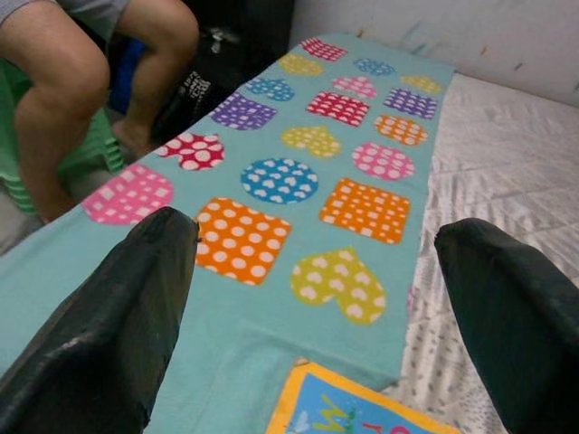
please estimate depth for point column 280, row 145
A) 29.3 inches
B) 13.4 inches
A)
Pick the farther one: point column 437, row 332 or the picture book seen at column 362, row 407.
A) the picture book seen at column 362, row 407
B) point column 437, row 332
B)
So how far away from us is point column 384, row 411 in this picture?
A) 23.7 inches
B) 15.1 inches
B)
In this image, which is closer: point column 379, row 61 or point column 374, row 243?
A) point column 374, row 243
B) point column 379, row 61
A)
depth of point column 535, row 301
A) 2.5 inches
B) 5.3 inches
A)
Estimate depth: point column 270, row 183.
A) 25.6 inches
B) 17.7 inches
A)
